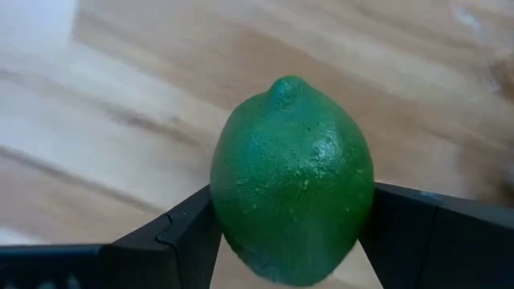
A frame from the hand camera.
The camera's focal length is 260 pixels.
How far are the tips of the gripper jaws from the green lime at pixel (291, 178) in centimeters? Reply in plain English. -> Around 4.1 cm, I'd say.
